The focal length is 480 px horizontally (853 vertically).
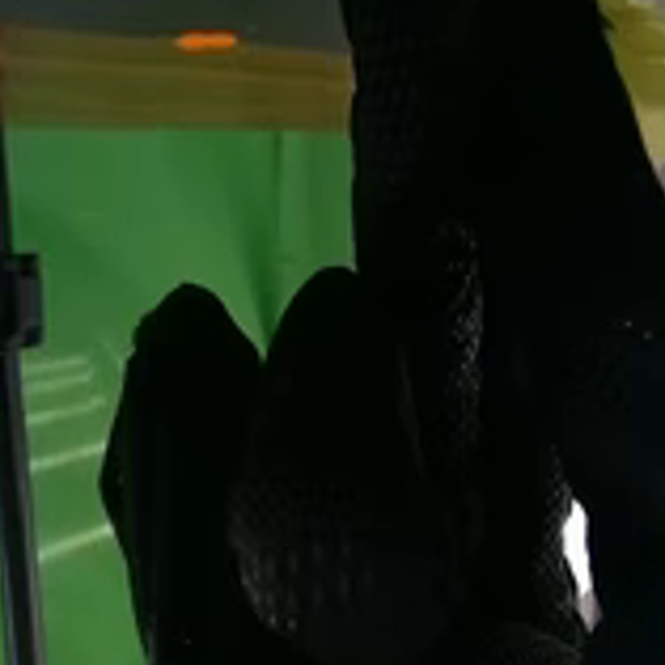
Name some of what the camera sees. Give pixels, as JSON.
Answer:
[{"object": "yellow flower", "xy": [654, 48]}]

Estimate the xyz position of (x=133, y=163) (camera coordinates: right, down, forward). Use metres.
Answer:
(-0.441, -0.212, 1.095)

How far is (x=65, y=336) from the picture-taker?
104.1 centimetres

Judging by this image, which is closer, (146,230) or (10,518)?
(10,518)

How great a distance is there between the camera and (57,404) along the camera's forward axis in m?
1.043

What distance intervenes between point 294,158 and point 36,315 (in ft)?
3.418

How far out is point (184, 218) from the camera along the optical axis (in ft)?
3.816

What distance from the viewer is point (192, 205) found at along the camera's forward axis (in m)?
1.173

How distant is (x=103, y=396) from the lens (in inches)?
42.91

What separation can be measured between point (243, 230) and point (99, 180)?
333 millimetres

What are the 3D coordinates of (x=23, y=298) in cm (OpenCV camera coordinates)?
(-17.7, -1.1, 28.5)

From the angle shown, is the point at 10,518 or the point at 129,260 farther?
the point at 129,260

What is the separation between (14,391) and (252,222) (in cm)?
98.5

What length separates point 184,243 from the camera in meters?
1.166

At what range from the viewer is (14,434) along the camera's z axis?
0.291 m

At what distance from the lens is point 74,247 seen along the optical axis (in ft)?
3.409

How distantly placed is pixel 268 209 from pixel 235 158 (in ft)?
0.376
